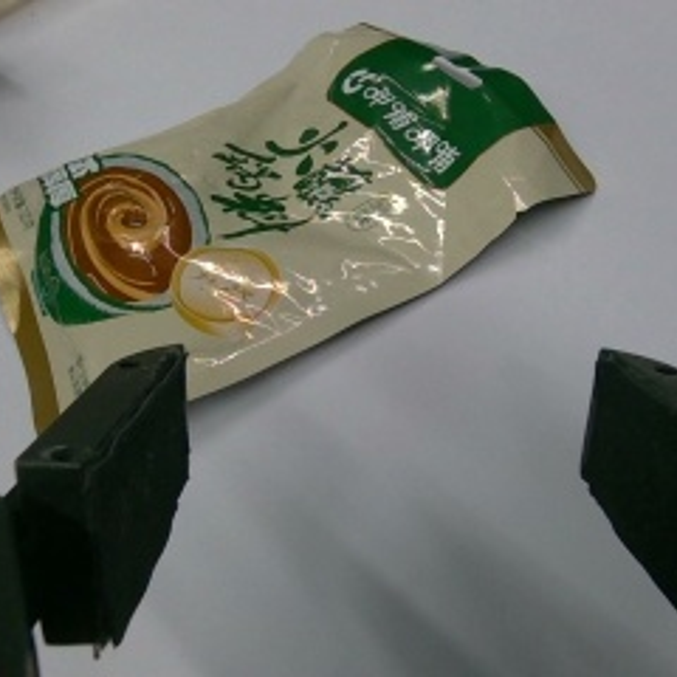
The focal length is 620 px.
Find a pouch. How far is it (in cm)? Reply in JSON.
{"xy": [266, 212], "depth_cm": 18.8}
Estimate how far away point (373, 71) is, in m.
0.21
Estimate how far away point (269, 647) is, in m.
0.12
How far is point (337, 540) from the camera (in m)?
0.14
